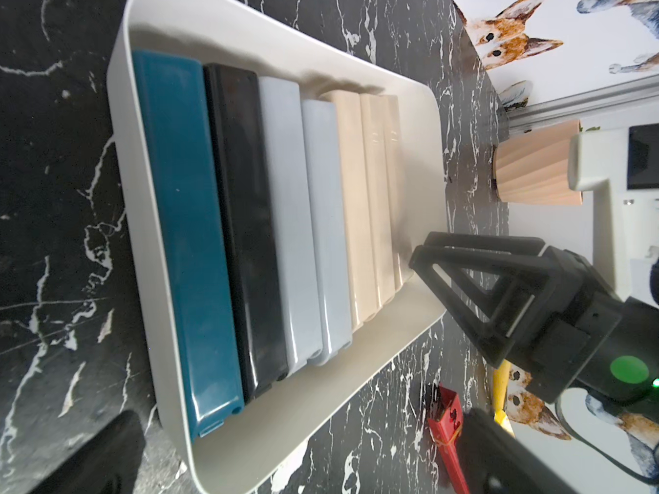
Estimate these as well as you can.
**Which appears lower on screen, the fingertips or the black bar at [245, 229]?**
the fingertips

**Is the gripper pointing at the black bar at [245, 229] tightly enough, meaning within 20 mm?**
no

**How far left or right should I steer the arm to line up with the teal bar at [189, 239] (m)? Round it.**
left by 0.04 m

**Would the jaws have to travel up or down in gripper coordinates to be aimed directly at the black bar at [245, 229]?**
up

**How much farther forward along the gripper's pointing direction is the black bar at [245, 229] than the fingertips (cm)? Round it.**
~6 cm

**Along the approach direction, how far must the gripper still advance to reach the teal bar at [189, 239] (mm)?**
~45 mm

